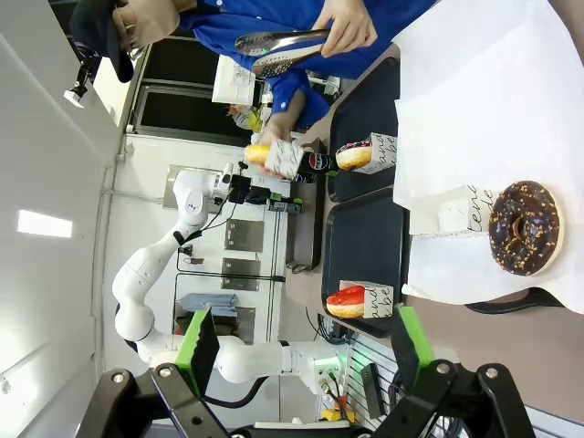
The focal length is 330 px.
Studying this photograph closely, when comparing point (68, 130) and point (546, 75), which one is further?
point (68, 130)

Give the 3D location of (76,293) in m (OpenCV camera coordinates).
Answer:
(-2.243, 0.703, 2.865)

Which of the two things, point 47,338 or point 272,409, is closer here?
point 47,338

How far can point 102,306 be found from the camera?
3.477m

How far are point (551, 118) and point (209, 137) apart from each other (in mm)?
4009

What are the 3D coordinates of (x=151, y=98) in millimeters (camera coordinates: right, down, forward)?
(-1800, -1630, 3752)

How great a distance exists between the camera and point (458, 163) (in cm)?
38.2

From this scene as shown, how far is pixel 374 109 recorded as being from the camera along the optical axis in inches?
25.02

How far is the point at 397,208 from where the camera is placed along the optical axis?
1.765 feet

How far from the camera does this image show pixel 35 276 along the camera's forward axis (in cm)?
214.0

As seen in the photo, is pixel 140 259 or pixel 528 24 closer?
pixel 528 24

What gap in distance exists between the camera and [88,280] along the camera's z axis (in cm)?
312.7

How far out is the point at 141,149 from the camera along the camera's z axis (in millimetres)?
3709

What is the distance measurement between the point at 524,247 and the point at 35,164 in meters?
2.941

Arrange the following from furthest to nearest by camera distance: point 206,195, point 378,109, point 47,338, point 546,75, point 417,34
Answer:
1. point 47,338
2. point 206,195
3. point 378,109
4. point 417,34
5. point 546,75

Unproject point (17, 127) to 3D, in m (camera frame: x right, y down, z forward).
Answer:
(-2.013, -0.719, 1.735)

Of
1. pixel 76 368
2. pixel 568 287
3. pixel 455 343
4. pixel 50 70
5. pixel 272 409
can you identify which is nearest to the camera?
pixel 568 287

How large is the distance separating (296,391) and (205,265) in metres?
1.726

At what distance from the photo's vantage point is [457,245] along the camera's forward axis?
380 mm

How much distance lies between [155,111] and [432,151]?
409.2cm

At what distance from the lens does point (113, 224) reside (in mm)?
3595

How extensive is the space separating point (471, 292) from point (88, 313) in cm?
384.4

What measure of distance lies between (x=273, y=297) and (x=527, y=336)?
3722 mm
